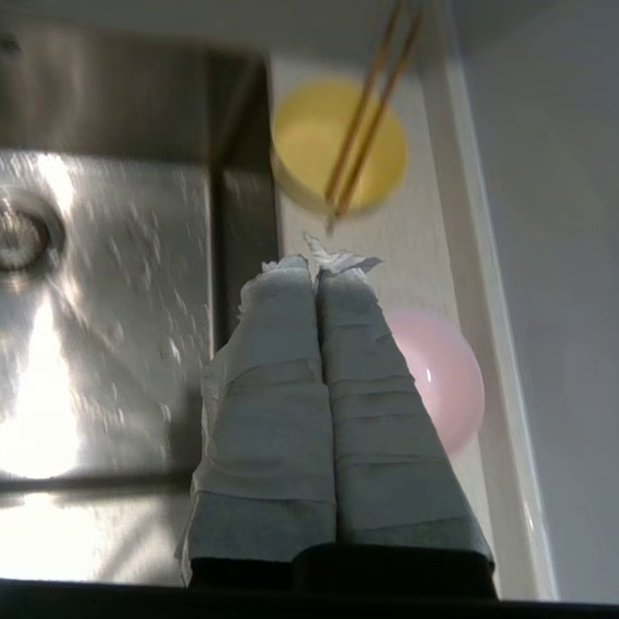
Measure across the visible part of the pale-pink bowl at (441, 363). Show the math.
Real span ≈ 10.4 cm
Endpoints: (417, 309), (474, 435)
Span in the image = √((474 − 417)² + (435 − 309)²) = 138 px
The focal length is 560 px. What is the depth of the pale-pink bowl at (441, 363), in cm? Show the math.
Distance from the camera = focal length × real span ÷ span in the image = 560 × 10.4 ÷ 138 = 42.2 cm
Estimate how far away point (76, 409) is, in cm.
59.6
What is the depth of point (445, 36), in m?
0.53
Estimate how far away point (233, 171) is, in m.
0.65
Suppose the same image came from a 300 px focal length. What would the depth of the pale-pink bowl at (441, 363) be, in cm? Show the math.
Distance from the camera = focal length × real span ÷ span in the image = 300 × 10.4 ÷ 138 = 22.6 cm
